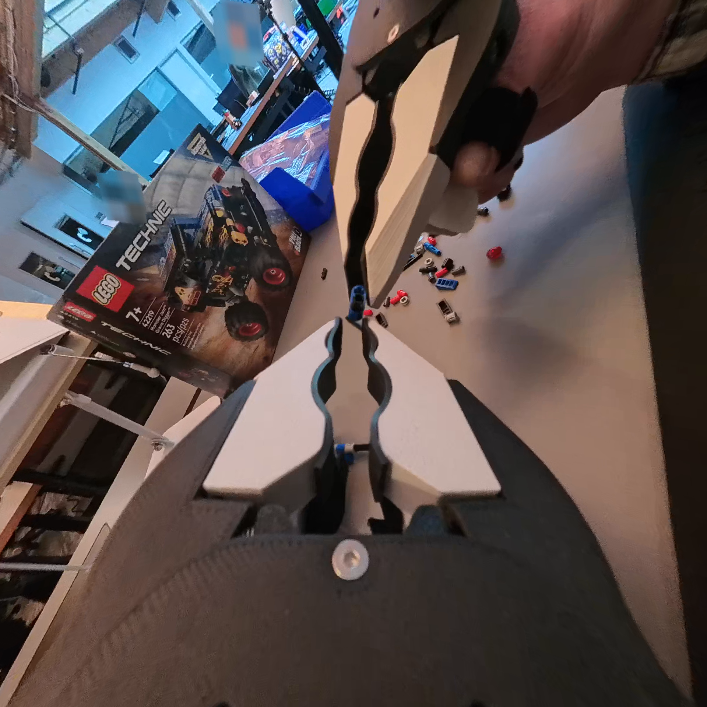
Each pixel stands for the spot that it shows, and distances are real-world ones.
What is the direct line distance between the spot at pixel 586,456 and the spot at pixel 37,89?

roughly 748.2 centimetres

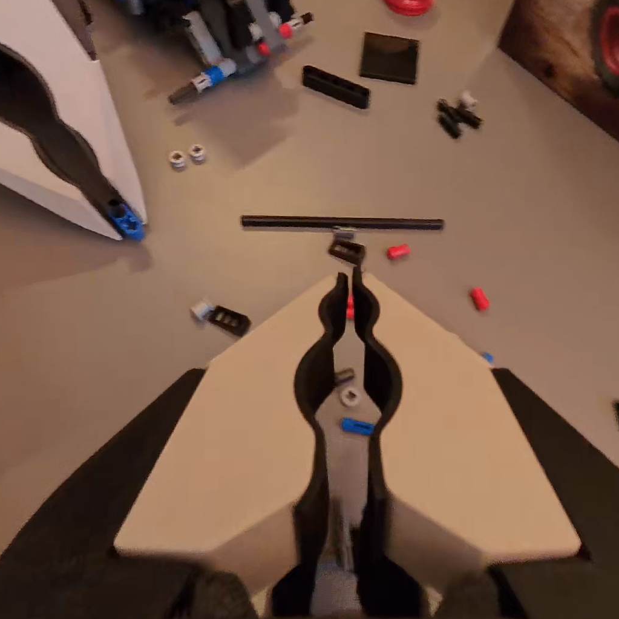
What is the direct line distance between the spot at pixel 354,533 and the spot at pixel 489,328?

roughly 10.4 centimetres

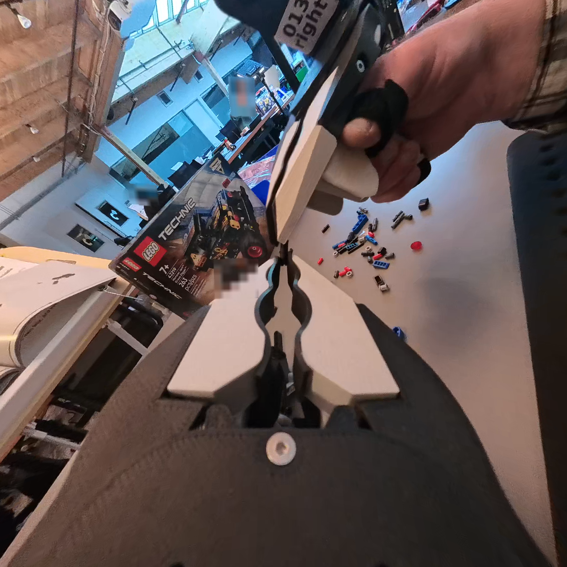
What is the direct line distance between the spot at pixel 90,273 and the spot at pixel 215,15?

roughly 708.8 centimetres

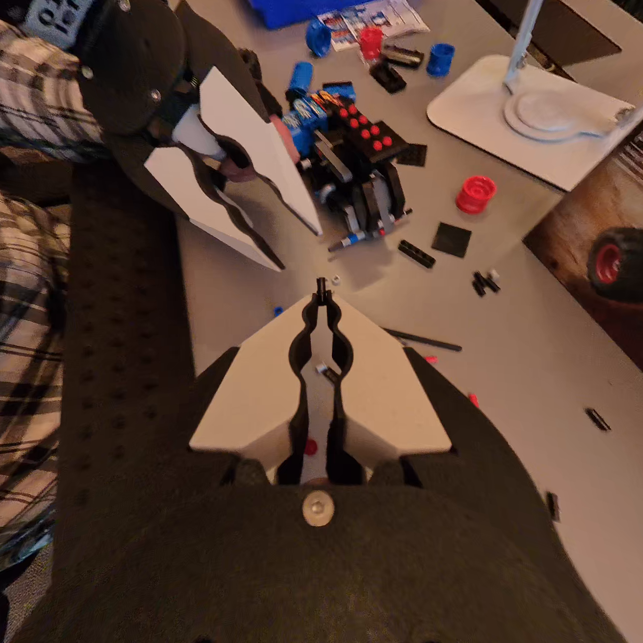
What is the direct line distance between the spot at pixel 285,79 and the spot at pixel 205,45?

roughly 29.4 centimetres

